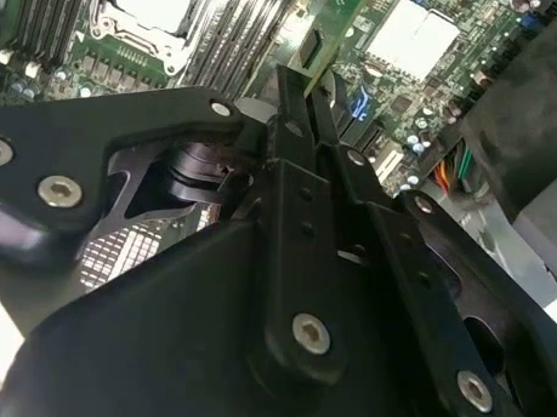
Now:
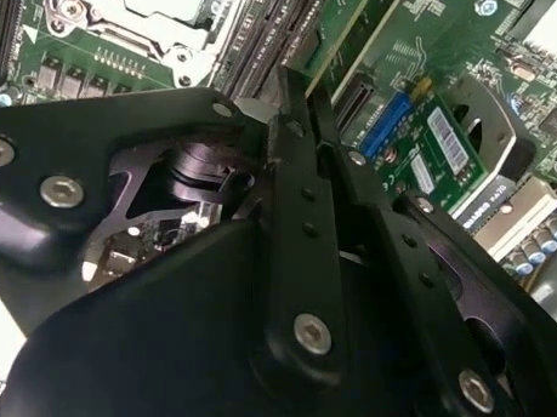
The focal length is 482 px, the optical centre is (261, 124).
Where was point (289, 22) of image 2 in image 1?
[232, 36]
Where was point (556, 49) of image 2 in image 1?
[385, 58]
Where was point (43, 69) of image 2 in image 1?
[86, 58]
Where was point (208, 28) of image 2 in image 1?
[184, 37]
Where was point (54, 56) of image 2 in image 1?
[93, 50]
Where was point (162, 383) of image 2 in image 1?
on the gripper
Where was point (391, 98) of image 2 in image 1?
hidden
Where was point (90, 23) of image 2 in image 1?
[116, 32]
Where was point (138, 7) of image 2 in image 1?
[144, 24]
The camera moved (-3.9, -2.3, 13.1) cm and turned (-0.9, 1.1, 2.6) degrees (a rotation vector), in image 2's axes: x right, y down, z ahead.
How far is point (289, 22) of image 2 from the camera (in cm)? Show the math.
Match in image 1: (232, 36)
Lens distortion: small
With the camera's turn undone = (232, 36) rotated by (0.9, -1.1, -2.6) degrees = (218, 30)
Parallax in x = 218 - 289 = -71 px
Pixels from centre = 218 - 261 = -43 px
Depth = (focal length * move right - pixels from centre * move ahead) / parallax = (482 * (-3.9) - (-43) * 13.1) / (-71) = (-1879.8 - (-563.3)) / (-71) = -1316.5 / (-71) = 18.5 cm
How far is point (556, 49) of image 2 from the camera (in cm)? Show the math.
Match in image 1: (385, 58)
Lens distortion: small
With the camera's turn undone = (385, 58) rotated by (0.9, -1.1, -2.6) degrees = (372, 45)
Parallax in x = 372 - 556 = -184 px
Pixels from centre = 372 - 261 = 111 px
Depth = (focal length * move right - pixels from centre * move ahead) / parallax = (482 * (-3.9) - 111 * 13.1) / (-184) = (-1879.8 - 1454.1) / (-184) = -3333.9 / (-184) = 18.1 cm
